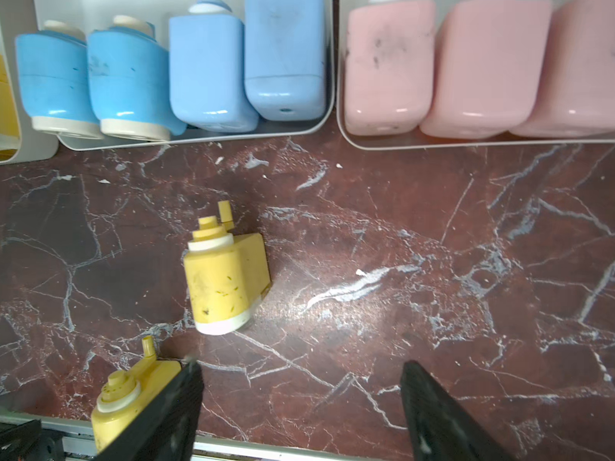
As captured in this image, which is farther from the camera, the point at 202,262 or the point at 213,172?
the point at 213,172

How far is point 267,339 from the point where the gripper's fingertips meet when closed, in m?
0.207

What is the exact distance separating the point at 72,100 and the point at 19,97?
11.7 centimetres

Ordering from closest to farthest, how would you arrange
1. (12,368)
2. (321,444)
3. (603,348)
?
(603,348), (321,444), (12,368)

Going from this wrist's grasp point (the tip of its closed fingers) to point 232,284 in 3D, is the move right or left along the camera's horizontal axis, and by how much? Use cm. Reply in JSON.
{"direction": "left", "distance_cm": 5.6}

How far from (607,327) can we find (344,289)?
231 millimetres

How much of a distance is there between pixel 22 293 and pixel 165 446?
42.3 centimetres

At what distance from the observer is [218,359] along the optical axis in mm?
301

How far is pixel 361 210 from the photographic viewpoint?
253 millimetres

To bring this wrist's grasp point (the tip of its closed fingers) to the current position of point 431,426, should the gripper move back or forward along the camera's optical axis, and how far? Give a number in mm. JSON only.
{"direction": "back", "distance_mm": 18}

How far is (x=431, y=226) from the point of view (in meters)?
0.247

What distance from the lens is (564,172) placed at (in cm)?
22.5

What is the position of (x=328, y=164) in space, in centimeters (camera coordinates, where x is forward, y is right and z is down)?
(25.2, 2.0, -5.9)

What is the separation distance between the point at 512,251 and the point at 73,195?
470 millimetres

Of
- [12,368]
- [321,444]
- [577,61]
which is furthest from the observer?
[12,368]

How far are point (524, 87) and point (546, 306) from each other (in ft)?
0.629

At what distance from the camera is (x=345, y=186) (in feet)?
0.828

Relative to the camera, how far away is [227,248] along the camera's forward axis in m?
0.201

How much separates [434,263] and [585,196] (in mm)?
130

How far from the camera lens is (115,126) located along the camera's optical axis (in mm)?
188

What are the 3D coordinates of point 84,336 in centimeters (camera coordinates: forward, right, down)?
(32.5, -28.6, 12.7)

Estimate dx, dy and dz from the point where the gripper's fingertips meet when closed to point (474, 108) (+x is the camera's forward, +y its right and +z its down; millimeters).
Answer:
(61, 102, -118)

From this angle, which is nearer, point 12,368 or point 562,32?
point 562,32

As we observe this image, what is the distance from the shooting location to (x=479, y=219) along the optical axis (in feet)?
0.786

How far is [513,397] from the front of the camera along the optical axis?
0.849ft

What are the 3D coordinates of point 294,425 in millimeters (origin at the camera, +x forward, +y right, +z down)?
(298, -15, 207)

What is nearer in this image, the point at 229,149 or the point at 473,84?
the point at 473,84
